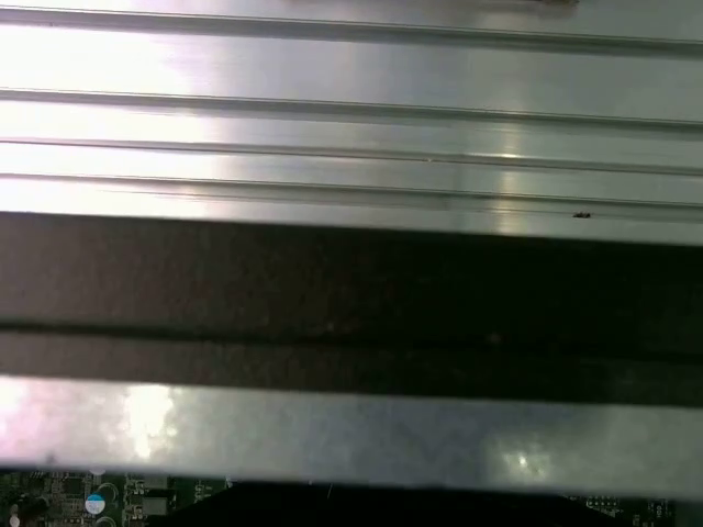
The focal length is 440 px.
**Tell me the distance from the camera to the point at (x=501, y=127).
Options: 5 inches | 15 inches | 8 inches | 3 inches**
8 inches

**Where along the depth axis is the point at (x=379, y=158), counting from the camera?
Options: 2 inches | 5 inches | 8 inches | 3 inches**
8 inches

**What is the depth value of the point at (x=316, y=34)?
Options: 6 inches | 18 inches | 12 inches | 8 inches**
8 inches

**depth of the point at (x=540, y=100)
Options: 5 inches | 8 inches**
8 inches

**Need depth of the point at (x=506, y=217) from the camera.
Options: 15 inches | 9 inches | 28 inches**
9 inches

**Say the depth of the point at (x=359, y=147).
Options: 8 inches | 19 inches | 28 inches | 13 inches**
8 inches

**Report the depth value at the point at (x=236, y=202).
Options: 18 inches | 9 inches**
9 inches

